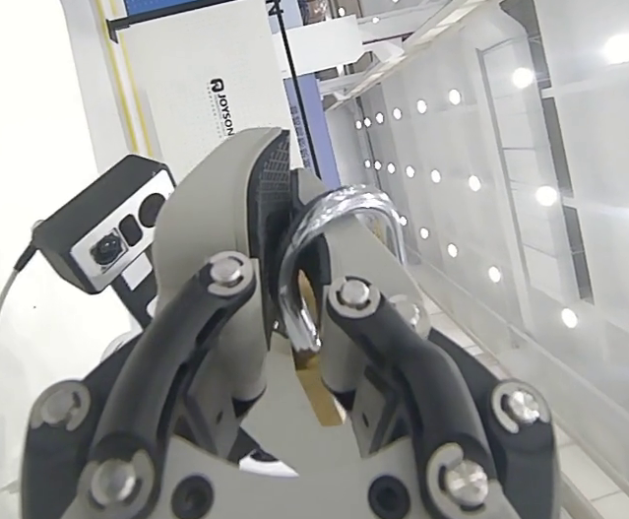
Q: Find the depth of pixel <597, 232>. Report lengths in m. Number only.
A: 5.76
Q: How far off is pixel <387, 48> from pixel <167, 47> (m)? Number only.
A: 4.75
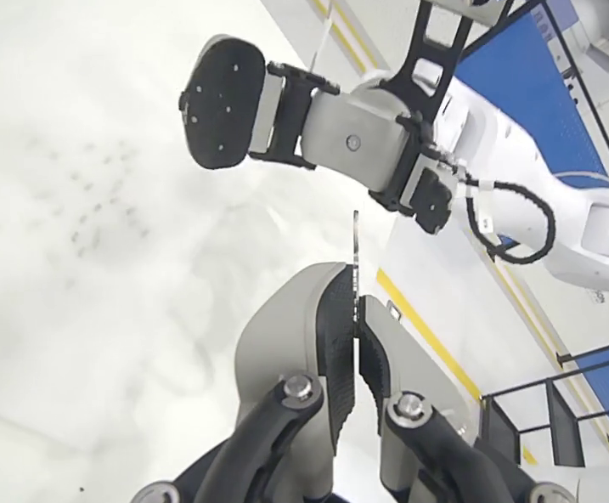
Q: Find the depth of pixel <51, 290>. Report lengths in m. Number only.
A: 0.26
Q: How far off is pixel <165, 352> from pixel <291, 12> (m)? Number only.
A: 2.73
